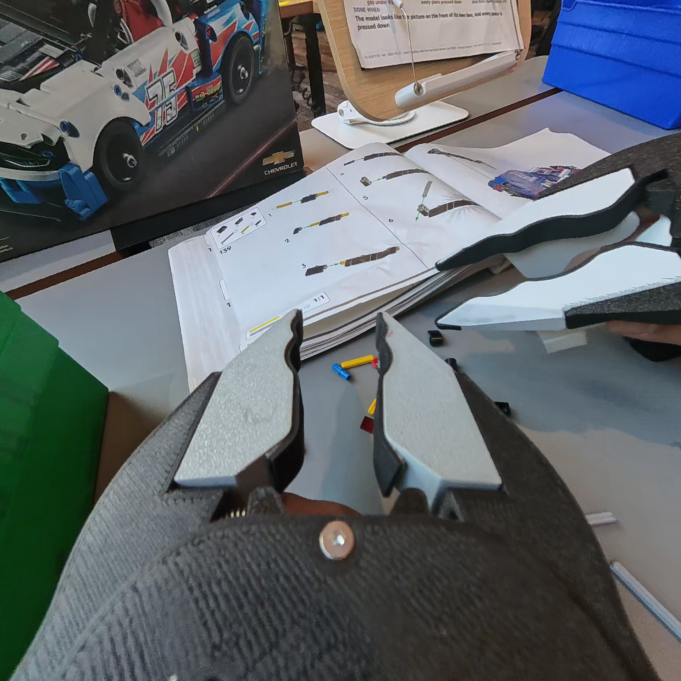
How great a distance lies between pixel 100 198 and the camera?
12.18 inches

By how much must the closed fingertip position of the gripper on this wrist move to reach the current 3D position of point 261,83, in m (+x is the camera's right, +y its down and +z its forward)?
(-0.084, -0.262, 0.155)

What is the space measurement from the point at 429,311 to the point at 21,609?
0.261m

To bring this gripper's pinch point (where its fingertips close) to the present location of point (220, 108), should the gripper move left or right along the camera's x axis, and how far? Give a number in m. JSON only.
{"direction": "left", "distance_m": 0.128}

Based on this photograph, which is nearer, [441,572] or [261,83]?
[441,572]

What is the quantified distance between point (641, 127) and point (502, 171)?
27.7 cm

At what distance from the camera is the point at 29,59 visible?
0.230 meters

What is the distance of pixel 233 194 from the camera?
1.196 ft

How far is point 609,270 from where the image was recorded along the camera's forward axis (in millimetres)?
126

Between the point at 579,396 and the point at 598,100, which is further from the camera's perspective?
the point at 598,100

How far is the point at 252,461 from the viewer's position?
0.066 metres

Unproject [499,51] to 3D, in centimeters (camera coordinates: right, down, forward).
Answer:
(21.0, -38.0, 37.6)

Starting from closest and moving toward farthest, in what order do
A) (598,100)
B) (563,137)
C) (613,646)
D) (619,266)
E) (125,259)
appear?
(613,646) → (619,266) → (125,259) → (563,137) → (598,100)

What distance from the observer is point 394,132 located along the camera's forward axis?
43.7 cm

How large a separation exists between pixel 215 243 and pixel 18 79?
188 mm

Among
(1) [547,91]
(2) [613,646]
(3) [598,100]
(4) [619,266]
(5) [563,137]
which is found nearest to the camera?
(2) [613,646]

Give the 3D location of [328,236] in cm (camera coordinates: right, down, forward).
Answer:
(-1.1, -9.1, 25.0)

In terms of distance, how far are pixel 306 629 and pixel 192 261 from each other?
30.3 cm

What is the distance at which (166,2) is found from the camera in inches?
9.56

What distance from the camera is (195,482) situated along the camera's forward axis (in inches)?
2.46

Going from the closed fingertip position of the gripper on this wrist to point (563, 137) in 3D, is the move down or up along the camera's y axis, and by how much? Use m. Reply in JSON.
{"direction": "up", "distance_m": 0.258}

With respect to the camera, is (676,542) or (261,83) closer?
(676,542)

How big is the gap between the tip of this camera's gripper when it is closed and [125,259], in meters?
0.274

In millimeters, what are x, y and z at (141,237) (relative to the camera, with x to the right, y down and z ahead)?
(-222, -115, 320)

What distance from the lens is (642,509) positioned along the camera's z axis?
0.469 ft

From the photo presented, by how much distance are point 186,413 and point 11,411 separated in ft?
0.378

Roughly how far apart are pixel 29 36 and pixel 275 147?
20.9 centimetres
